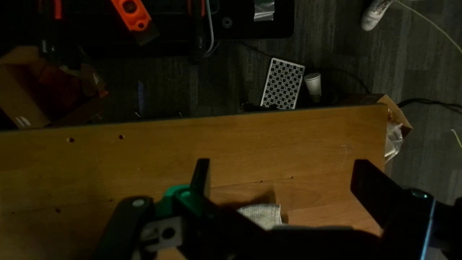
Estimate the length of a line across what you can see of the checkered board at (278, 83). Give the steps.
Physical size ≈ 19.4 cm
Edge pixels: (266, 81), (299, 89)
Size in the image = √((299 − 266)² + (89 − 81)²) = 34 px
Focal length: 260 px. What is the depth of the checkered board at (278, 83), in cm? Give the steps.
Depth = focal length × physical size / size in the image = 260 × 19.4 / 34 = 148.4 cm
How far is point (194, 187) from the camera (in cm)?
12.4
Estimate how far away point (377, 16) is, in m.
1.43
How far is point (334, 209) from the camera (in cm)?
60.2
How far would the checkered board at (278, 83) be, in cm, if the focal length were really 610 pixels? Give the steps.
Depth = focal length × physical size / size in the image = 610 × 19.4 / 34 = 348.1 cm
